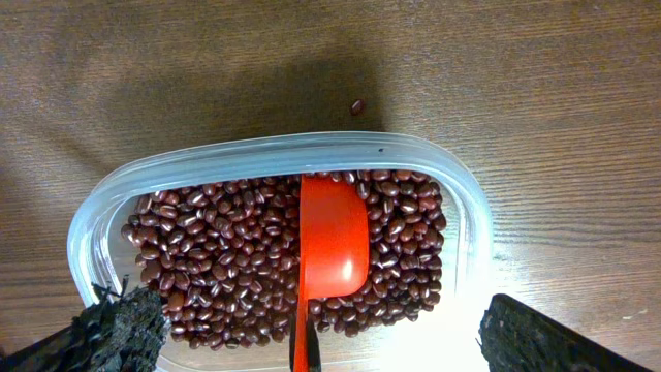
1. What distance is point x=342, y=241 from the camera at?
0.137 m
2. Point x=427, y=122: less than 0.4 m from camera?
yes
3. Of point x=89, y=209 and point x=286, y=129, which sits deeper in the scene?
point x=286, y=129
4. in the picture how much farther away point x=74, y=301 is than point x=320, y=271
0.085 m
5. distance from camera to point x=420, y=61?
0.172 m
